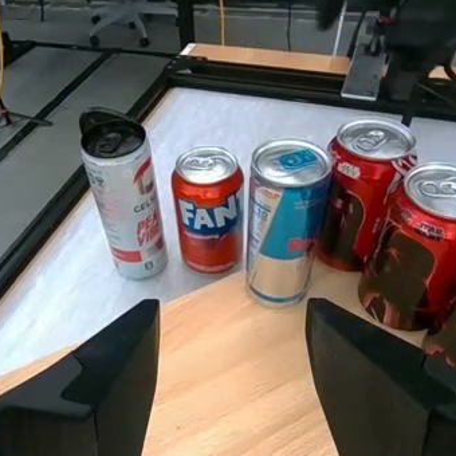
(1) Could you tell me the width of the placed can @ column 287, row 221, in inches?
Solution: 2.1
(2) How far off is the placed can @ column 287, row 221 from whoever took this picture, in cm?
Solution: 30.0
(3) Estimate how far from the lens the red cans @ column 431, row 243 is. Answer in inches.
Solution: 10.4
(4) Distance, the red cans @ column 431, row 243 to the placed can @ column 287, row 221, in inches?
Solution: 3.5
